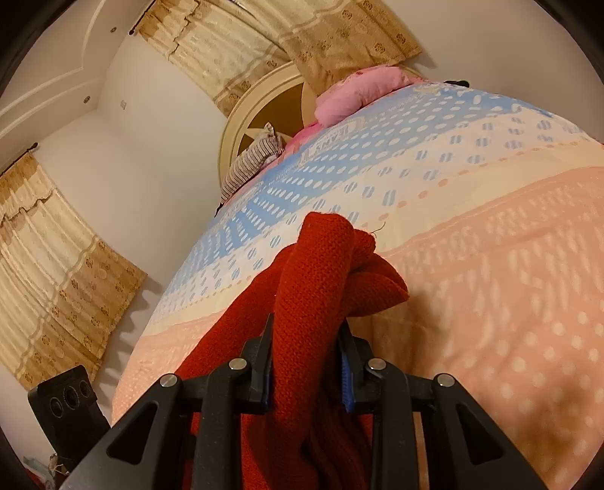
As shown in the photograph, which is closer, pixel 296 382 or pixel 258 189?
pixel 296 382

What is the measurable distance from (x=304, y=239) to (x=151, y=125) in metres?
2.444

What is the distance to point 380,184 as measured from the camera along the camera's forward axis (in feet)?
1.168

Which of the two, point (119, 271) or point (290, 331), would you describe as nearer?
point (290, 331)

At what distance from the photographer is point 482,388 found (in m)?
0.099

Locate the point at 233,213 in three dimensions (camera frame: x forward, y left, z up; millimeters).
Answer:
(1085, 347, 232)

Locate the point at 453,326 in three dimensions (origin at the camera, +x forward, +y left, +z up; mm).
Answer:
(146, -112, -49)

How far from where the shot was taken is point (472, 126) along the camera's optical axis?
0.941 ft

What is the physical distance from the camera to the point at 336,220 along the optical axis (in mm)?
111

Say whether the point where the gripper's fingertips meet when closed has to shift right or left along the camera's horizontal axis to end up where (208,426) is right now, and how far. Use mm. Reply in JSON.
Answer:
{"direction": "left", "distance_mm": 27}

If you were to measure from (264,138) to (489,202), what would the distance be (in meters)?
1.586

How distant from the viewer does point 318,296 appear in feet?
0.299

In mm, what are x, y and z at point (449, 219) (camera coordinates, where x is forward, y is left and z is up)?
(215, -156, 45)

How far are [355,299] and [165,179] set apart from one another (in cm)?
255.4

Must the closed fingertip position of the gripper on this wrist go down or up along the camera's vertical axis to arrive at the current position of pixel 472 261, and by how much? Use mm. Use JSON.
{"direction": "up", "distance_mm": 36}

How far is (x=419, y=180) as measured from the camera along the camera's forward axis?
11.53 inches

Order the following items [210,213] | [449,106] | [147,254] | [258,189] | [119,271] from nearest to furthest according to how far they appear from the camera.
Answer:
[449,106] → [258,189] → [119,271] → [147,254] → [210,213]

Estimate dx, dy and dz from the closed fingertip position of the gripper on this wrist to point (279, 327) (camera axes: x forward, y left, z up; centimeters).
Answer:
(-4.2, 1.1, 1.1)

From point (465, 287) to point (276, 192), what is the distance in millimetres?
688

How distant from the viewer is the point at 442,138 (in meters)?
0.324

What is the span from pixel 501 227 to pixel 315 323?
20.4 cm

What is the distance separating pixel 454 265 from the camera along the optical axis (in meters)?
0.180

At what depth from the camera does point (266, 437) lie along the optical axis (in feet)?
0.222

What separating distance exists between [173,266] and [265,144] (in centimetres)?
134.0

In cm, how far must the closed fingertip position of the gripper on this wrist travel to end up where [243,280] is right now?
35.0

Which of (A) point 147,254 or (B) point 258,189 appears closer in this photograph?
(B) point 258,189

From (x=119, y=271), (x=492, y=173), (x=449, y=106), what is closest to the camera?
(x=492, y=173)
